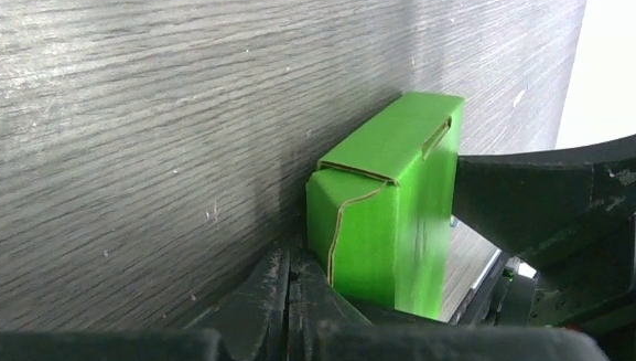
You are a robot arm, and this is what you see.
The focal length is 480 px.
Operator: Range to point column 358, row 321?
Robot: The depth is 8.4cm.
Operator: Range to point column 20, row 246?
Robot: The depth is 8.1cm.
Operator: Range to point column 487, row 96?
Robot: The depth is 31.2cm.
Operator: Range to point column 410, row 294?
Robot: The depth is 16.0cm.
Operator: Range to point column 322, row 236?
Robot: The depth is 13.3cm.
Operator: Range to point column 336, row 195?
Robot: The depth is 12.8cm.
